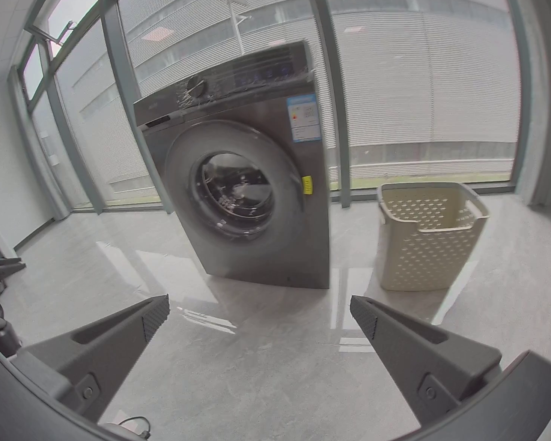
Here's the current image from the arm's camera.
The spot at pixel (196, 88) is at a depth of 40.4 centimeters.
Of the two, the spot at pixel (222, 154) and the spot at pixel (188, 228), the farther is the spot at pixel (188, 228).
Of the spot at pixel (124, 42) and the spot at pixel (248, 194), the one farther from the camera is the spot at pixel (124, 42).
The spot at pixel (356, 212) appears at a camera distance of 117.7 centimeters.
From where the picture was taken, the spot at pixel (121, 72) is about 92.9 centimeters away.
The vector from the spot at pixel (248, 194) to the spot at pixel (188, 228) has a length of 31.0 centimeters.
